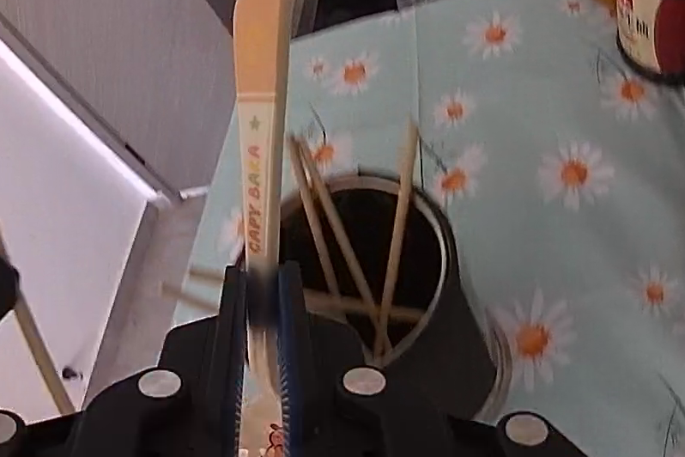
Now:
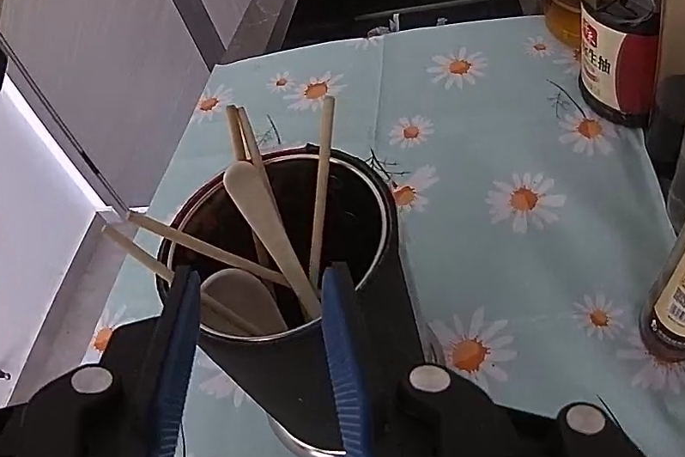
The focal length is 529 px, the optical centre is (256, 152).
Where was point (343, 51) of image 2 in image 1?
[376, 28]
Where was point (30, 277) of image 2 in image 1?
[90, 275]
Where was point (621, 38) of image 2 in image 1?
[657, 0]
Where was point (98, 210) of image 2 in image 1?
[149, 198]
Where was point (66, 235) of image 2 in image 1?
[120, 228]
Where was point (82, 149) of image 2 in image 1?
[125, 141]
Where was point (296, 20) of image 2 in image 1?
out of view
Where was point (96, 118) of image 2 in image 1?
[135, 110]
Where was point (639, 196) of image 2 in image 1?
out of view
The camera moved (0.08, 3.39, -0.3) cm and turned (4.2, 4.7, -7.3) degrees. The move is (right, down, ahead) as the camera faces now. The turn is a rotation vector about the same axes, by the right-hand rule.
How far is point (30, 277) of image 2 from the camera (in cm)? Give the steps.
Same point in image 1: (90, 275)
Lens distortion: too large to triangulate
Estimated depth ≈ 160.8 cm
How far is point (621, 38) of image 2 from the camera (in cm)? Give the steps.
Same point in image 1: (657, 0)
Lens distortion: too large to triangulate
Estimated depth ≈ 32.0 cm
